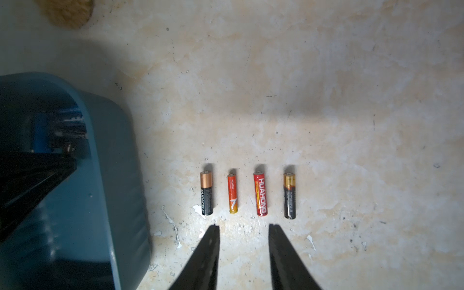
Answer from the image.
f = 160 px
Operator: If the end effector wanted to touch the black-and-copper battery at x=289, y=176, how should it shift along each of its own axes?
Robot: The gripper should go 0.056 metres right, 0.029 metres down and 0.090 metres forward.
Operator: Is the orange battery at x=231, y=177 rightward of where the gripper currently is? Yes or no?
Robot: No.
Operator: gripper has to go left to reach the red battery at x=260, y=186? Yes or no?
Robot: No.
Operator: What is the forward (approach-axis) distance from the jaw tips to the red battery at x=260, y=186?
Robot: 0.086 metres or so.
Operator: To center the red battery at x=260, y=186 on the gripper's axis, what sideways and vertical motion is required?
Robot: To center the red battery at x=260, y=186 on the tool axis, the gripper moves 0.023 metres right and 0.039 metres down.
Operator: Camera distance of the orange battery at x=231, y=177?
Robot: Approximately 0.194 metres.
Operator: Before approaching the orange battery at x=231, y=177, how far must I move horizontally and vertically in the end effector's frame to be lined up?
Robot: To line the gripper up with the orange battery at x=231, y=177 in its own frame, it should move 0.011 metres left and 0.033 metres down.
